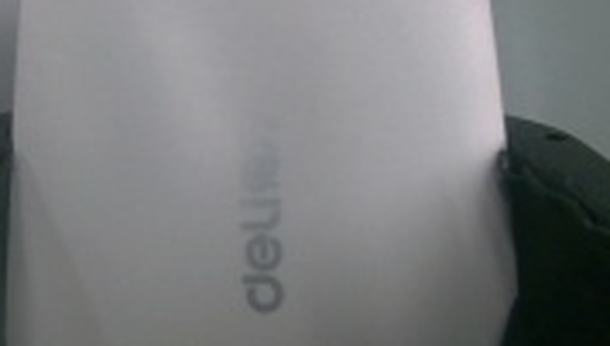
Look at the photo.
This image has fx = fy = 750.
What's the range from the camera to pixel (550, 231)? 0.080 metres.
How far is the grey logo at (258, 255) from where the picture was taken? 0.073 metres.
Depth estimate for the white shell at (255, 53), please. 0.079 metres.
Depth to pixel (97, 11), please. 0.078 metres.
